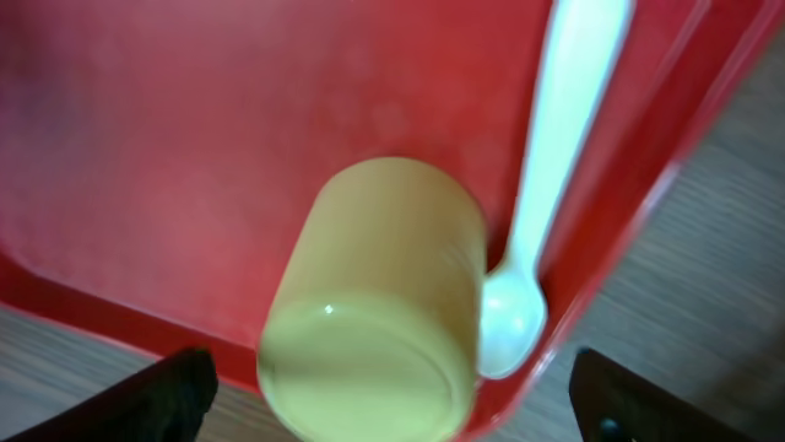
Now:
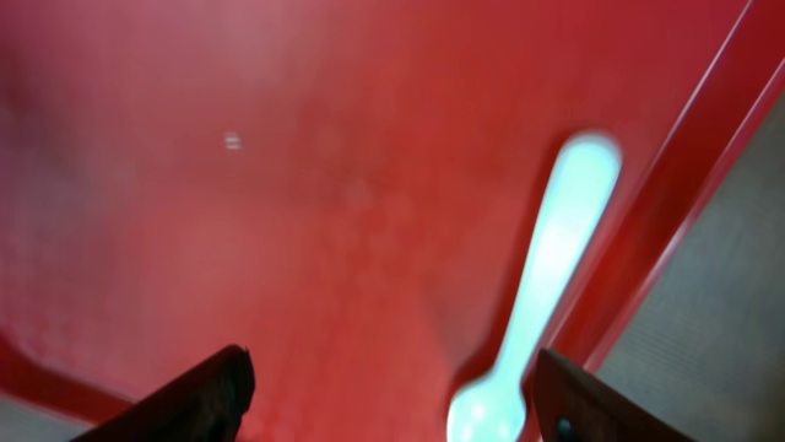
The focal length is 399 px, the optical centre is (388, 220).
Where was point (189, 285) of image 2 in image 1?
[181, 176]
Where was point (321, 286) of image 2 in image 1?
[323, 170]
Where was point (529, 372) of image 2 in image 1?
[548, 261]
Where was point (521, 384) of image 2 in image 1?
[537, 275]
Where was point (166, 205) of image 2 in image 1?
[149, 82]
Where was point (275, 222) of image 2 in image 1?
[270, 96]
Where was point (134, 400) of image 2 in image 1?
[133, 308]
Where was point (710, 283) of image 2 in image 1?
[756, 149]
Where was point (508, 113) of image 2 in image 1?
out of view
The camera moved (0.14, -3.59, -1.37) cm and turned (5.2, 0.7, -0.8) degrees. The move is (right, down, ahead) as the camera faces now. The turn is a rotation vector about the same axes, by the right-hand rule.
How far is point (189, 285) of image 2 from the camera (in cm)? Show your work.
Same point in image 1: (181, 176)
Lens distortion: small
Without the rotation = (181, 176) rotated by (-5.2, -0.7, 0.8) degrees = (176, 209)
Disparity in y = 209 - 285 = -76 px
Pixels from centre = 209 - 220 = -11 px
Depth = (focal length × move down - pixels from centre × move ahead) / disparity = (399 × (-3.59) - (-11) × (-1.37)) / (-76) = (-1432.41 - 15.07) / (-76) = -1447.48 / (-76) = 19.0 cm
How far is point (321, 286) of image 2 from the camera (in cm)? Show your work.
Same point in image 1: (323, 170)
Lens distortion: small
Without the rotation = (323, 170) rotated by (-5.2, -0.7, 0.8) degrees = (319, 205)
Disparity in y = 205 - 286 = -81 px
Pixels from centre = 205 - 220 = -15 px
Depth = (focal length × move down - pixels from centre × move ahead) / disparity = (399 × (-3.59) - (-15) × (-1.37)) / (-81) = (-1432.41 - 20.55) / (-81) = -1452.96 / (-81) = 17.9 cm
